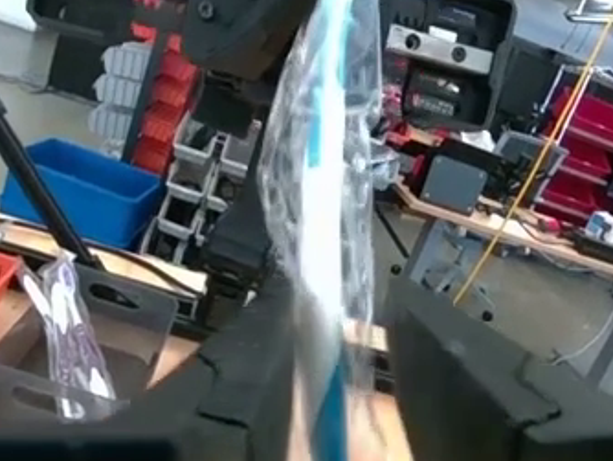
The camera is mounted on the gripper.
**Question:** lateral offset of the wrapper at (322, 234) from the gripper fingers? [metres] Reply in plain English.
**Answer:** It's 0.003 metres left.

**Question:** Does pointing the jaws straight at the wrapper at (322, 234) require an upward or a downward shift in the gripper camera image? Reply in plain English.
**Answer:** Needs to go up.

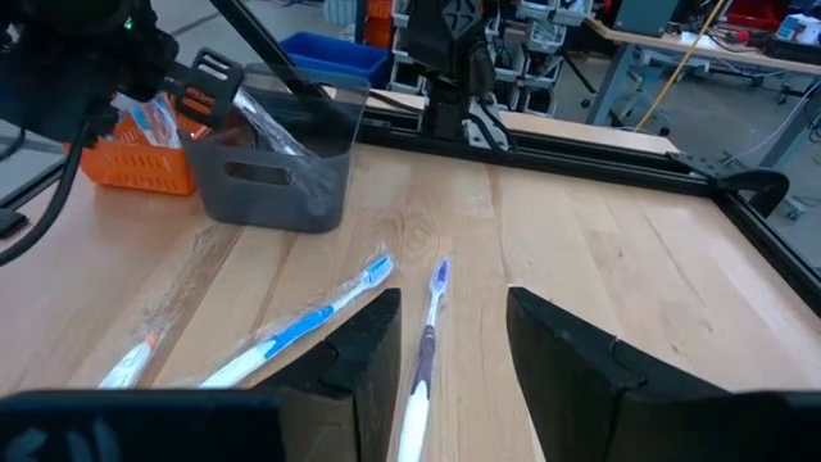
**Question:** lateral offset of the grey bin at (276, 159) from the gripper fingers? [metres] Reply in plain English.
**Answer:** It's 0.118 metres left.

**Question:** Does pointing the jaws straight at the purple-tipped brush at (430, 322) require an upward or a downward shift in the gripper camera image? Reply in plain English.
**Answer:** Needs to go down.

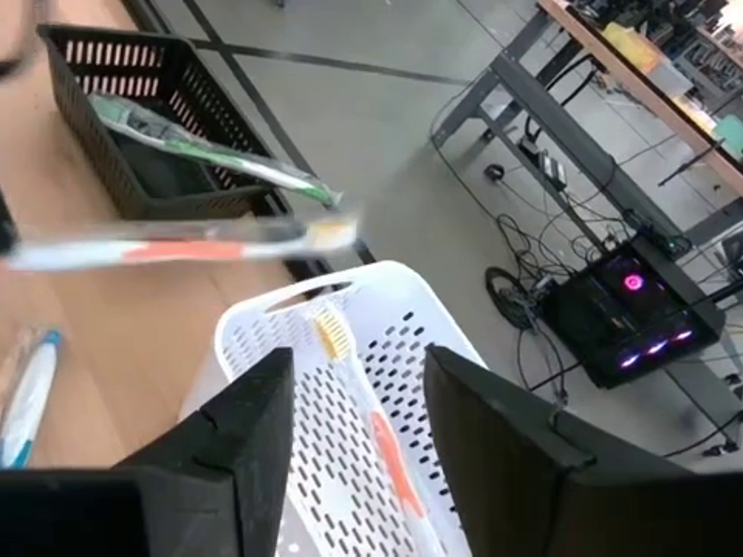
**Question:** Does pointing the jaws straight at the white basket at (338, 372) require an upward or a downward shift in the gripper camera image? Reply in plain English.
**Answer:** Needs to go down.

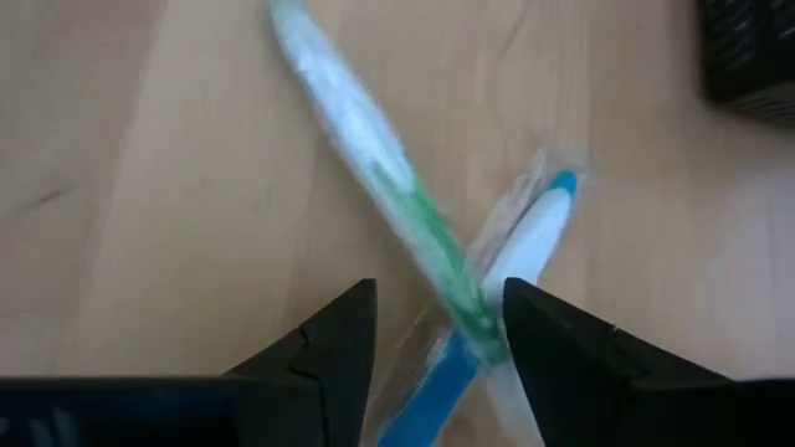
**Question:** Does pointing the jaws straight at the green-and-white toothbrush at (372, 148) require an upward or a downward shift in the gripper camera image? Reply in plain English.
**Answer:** Needs to go up.

